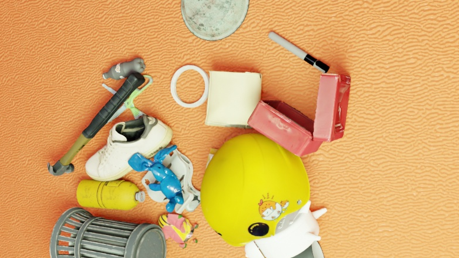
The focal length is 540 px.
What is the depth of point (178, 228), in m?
1.22
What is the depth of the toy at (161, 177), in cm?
116.8
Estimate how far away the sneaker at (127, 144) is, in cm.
123.9
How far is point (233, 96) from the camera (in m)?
1.08
